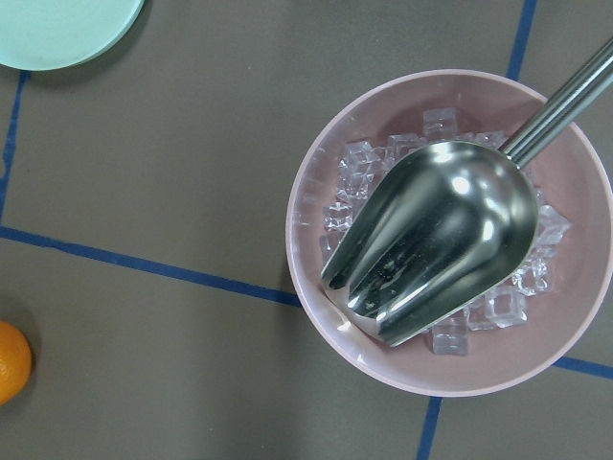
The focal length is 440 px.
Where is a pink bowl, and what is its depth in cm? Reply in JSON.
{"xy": [505, 356], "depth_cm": 29.6}
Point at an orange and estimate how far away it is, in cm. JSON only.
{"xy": [15, 355], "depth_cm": 36.2}
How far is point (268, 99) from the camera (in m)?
0.373
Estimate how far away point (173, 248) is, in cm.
37.9
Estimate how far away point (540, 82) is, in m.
0.361
